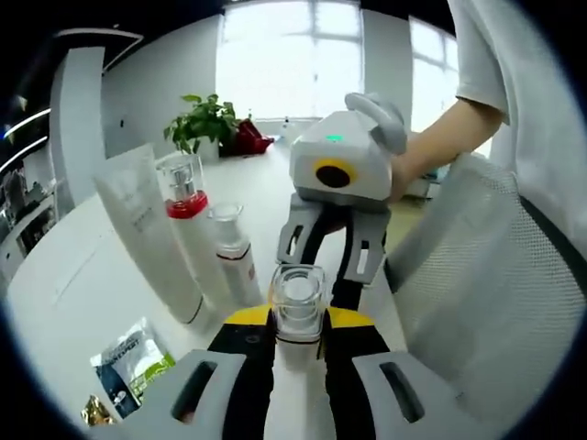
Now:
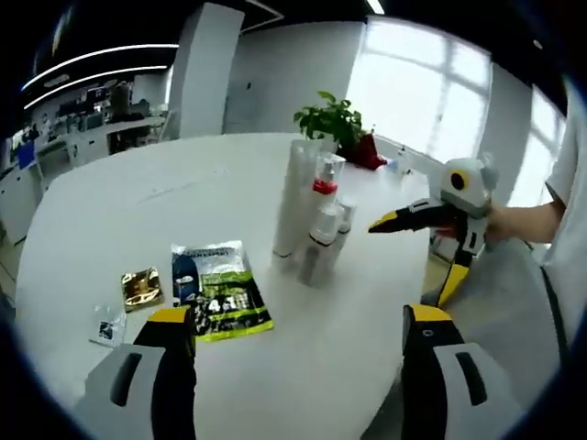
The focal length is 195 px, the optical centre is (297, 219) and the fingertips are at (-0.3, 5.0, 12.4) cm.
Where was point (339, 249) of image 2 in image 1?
[250, 265]
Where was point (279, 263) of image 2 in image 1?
[192, 327]
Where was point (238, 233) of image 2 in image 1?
[143, 303]
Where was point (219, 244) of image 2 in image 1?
[127, 332]
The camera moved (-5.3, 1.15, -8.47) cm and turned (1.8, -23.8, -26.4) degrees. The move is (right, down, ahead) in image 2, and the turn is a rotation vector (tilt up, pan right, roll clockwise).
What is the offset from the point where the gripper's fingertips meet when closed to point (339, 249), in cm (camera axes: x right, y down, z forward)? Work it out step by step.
Match in image 1: (250, 265)
Lens distortion: too large to triangulate
Depth ≈ 27.8 cm
Right of the camera ≈ 6.1 cm
Down from the camera ≈ 4.4 cm
Offset = (right, down, depth) - fingertips = (6.1, 4.4, 27.8) - (-0.3, 5.0, 12.4) = (6.4, -0.6, 15.4) cm
Between the fingers? no
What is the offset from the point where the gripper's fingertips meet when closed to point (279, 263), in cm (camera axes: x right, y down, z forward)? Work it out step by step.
Match in image 1: (192, 327)
Lens distortion: too large to triangulate
Depth ≈ 27.9 cm
Right of the camera ≈ -2.7 cm
Down from the camera ≈ 6.4 cm
Offset = (right, down, depth) - fingertips = (-2.7, 6.4, 27.9) - (-0.3, 5.0, 12.4) = (-2.4, 1.4, 15.5) cm
Between the fingers? no
